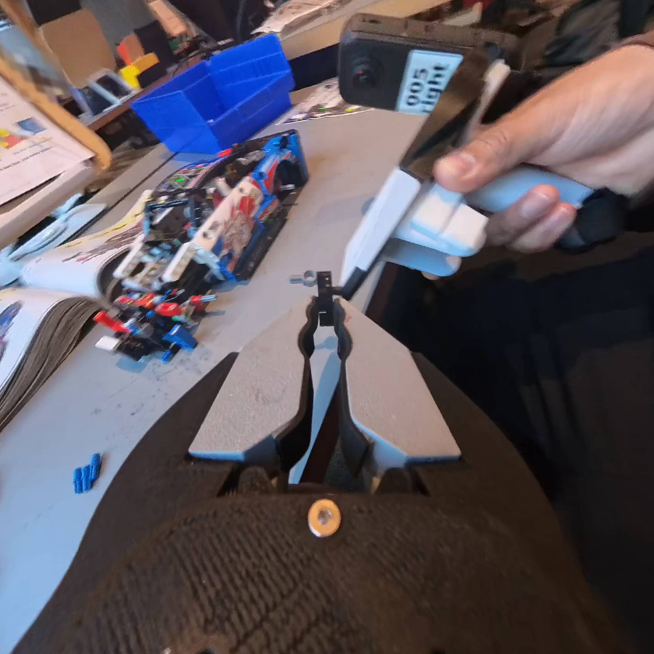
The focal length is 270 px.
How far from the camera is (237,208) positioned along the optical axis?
0.255 m

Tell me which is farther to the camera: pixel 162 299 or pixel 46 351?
pixel 46 351

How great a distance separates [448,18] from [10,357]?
77.4 cm

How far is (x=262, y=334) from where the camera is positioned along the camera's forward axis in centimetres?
10.4

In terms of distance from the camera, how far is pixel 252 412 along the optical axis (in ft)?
0.242

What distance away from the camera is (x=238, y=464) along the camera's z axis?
0.206 feet

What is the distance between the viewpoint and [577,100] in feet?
0.421

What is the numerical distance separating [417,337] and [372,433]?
160 millimetres

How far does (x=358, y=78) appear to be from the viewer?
0.614 feet

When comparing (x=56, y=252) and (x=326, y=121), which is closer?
(x=56, y=252)

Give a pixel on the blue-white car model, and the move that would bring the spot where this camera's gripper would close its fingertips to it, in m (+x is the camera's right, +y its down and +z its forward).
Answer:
[226, 219], offset (-0.090, -0.081, 0.093)

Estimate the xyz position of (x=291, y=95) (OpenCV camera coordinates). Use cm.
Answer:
(-7.6, -50.1, 59.5)

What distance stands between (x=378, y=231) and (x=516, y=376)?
171mm

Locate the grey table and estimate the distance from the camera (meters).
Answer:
(148, 382), 0.217 meters

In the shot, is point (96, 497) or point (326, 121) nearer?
point (96, 497)

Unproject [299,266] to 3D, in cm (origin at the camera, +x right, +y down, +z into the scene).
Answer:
(-2.4, -5.3, 24.2)

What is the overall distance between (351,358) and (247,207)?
0.742 feet

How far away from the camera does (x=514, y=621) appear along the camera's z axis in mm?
39

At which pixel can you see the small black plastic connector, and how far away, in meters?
[324,283], 0.150 meters

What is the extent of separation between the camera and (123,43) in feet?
10.761
